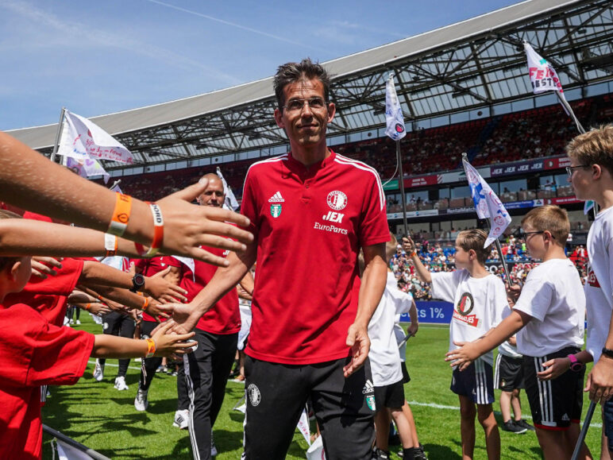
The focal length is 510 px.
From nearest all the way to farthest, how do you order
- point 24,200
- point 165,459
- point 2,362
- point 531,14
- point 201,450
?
point 24,200 → point 2,362 → point 201,450 → point 165,459 → point 531,14

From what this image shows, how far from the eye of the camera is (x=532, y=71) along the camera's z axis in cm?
836

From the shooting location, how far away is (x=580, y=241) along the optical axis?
3239cm

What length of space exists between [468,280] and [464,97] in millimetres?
36724

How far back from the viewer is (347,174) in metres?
2.87

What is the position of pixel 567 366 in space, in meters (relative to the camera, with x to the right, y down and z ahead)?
(1.64, 0.86, 3.20)

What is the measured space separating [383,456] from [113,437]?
3035 millimetres

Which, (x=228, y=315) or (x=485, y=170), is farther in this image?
(x=485, y=170)

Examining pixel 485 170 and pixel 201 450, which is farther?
pixel 485 170

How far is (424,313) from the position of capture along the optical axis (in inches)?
865

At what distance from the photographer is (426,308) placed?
21902mm

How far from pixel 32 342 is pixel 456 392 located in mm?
3673

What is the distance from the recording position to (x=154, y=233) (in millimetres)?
1452

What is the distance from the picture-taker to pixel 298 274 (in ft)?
8.82

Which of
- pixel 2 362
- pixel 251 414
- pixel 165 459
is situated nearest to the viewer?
pixel 2 362

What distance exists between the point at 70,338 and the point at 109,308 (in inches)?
92.7

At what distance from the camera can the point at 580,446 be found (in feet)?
10.3

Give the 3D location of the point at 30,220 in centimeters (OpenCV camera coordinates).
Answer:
(-106, -4, 195)

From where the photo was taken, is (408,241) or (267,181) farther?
(408,241)

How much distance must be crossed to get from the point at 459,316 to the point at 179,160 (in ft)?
170

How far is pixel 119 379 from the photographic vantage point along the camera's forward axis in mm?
8510

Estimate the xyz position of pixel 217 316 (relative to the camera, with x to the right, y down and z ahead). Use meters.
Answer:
(-0.85, 0.82, 4.83)

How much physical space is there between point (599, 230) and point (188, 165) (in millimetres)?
53079
